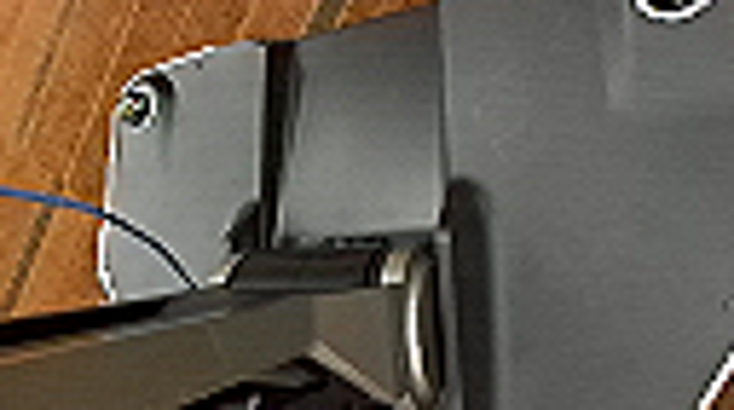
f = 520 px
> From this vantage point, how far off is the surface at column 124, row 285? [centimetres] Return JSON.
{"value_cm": 57.3}
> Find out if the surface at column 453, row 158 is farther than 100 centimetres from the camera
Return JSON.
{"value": false}
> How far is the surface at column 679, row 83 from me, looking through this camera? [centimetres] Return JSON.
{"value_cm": 38.3}
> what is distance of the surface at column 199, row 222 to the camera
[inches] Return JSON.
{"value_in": 21.2}
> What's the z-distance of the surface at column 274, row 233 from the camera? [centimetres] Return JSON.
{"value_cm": 51.6}
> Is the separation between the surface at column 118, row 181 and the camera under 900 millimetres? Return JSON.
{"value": true}
